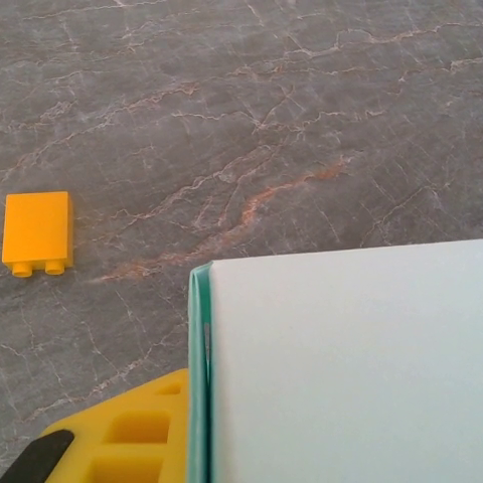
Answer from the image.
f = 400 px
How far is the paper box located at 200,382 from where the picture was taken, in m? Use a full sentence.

The estimated depth of the paper box located at 200,382 from the camera is 0.06 metres.

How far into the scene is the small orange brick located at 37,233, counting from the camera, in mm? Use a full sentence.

The small orange brick located at 37,233 has a depth from the camera of 202 millimetres.

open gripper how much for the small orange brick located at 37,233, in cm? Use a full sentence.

Side to side, the width of the small orange brick located at 37,233 is about 3 centimetres.

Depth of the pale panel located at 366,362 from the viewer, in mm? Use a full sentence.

The range from the camera to the pale panel located at 366,362 is 52 millimetres.

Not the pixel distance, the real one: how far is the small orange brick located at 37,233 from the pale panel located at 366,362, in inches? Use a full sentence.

The small orange brick located at 37,233 and the pale panel located at 366,362 are 7 inches apart.

